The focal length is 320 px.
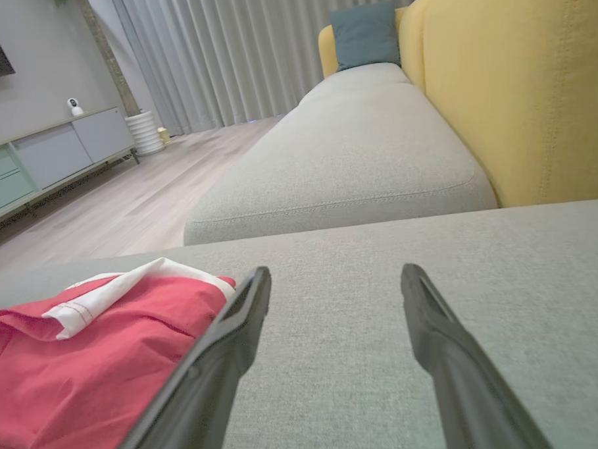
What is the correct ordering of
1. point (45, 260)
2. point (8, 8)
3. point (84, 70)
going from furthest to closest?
point (84, 70)
point (8, 8)
point (45, 260)

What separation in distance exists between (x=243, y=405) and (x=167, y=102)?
13.541 ft

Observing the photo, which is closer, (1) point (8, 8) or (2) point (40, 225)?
(2) point (40, 225)

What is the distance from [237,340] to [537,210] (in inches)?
13.34

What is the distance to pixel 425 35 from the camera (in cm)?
118.0

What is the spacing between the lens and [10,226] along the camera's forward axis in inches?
89.66

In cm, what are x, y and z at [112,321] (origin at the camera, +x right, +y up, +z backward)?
(-12.1, -6.3, -21.7)

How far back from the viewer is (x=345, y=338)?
8.05 inches

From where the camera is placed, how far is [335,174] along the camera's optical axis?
56.9 centimetres

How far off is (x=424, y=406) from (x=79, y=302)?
8.67 inches

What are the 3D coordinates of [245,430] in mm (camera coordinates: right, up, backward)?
(-29, -111, -168)

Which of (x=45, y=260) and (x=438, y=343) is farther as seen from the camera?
(x=45, y=260)

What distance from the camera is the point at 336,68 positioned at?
2574mm

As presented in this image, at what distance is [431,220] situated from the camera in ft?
1.08

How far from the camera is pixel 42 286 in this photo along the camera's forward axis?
433mm

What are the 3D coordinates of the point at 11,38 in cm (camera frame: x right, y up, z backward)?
(-206.7, 133.8, -252.2)

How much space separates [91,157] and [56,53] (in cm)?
98.6

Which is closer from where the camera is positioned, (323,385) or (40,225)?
(323,385)

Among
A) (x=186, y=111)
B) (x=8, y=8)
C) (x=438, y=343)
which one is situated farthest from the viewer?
(x=186, y=111)

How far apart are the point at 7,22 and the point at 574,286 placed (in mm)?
3561

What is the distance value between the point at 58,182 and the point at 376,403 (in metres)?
2.79

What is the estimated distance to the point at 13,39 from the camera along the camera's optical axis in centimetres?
253.7

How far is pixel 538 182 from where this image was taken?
41.5 cm
